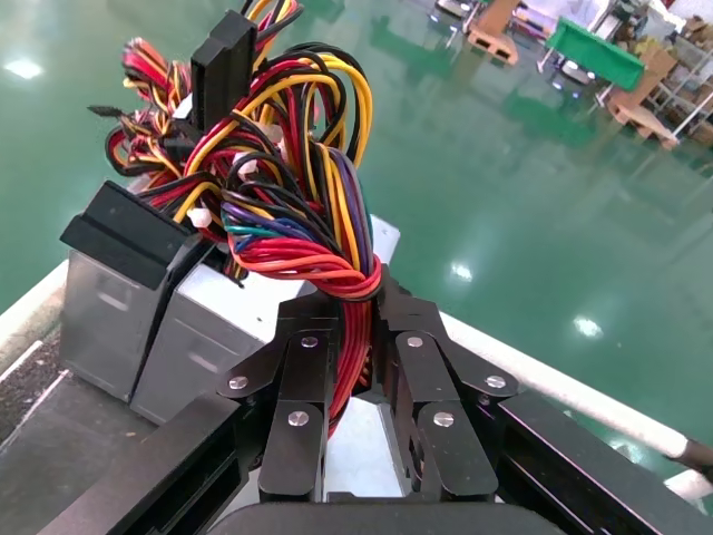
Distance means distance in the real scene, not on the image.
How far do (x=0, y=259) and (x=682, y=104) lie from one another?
658.0 centimetres

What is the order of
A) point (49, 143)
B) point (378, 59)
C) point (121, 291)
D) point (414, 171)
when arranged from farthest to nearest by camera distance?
point (378, 59), point (414, 171), point (49, 143), point (121, 291)

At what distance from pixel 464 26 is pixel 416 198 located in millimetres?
3180

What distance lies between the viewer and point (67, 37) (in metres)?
2.108

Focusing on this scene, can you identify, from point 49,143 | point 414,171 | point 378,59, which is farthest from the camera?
point 378,59

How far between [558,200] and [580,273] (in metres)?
0.686

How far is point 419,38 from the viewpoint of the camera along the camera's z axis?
13.948 feet

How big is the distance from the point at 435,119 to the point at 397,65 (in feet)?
2.306

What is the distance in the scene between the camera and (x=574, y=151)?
385.9 centimetres

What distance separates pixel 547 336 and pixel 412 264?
671 millimetres

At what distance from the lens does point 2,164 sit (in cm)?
143.3

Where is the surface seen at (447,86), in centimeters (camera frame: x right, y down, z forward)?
(68.4, -138.0, 377.0)

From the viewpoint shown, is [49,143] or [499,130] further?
[499,130]

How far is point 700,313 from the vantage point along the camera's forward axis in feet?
9.366

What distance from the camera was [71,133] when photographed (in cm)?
165.8

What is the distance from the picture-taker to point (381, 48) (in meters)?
3.803

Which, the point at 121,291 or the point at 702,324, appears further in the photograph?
the point at 702,324

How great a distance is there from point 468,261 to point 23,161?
184.1cm

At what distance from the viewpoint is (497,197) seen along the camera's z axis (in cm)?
289.4

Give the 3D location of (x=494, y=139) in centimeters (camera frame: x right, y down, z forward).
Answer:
(94.1, -88.0, 343.3)

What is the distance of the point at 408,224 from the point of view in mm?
2369

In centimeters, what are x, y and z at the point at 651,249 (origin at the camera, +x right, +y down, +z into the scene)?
(186.7, -11.6, 321.5)
